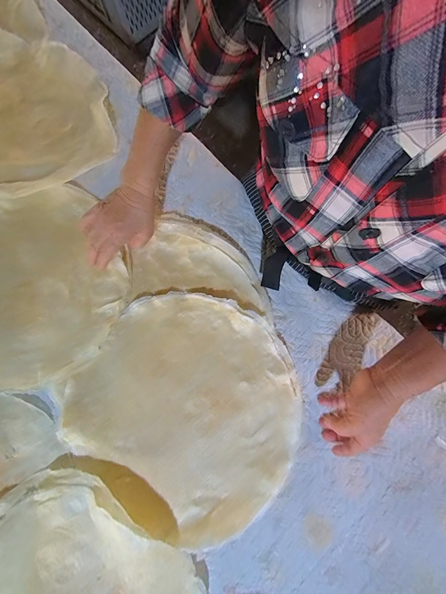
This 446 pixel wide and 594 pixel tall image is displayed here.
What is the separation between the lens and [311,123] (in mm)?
176

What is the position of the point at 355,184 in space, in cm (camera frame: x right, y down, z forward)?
(9.4, -8.0, 18.3)

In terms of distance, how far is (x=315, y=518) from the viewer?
393 mm

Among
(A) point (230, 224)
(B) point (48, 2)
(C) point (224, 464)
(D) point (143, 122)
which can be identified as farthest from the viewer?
(B) point (48, 2)

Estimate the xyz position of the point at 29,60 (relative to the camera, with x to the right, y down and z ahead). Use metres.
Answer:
(-0.394, -0.484, 0.528)

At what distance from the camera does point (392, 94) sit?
130mm

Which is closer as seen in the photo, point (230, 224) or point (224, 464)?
point (224, 464)

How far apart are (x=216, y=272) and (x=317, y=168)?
0.884ft

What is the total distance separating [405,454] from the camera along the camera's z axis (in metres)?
0.407

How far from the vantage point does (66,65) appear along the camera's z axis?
0.521 metres

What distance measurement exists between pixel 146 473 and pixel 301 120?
0.482 metres

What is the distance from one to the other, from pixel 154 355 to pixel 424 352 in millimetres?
372

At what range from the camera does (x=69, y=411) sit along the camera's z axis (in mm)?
399

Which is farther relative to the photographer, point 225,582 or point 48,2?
point 48,2

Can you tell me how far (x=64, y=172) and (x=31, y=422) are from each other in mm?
446

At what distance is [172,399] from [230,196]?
1.232 feet

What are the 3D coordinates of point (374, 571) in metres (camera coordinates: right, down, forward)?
(0.223, 0.405, 0.382)

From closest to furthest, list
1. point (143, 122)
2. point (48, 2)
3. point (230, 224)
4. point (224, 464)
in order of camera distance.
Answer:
point (143, 122) → point (224, 464) → point (230, 224) → point (48, 2)

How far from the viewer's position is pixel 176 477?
395mm

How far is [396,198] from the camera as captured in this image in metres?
0.165

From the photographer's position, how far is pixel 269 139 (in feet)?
0.719

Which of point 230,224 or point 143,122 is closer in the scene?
point 143,122

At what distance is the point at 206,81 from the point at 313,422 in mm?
485
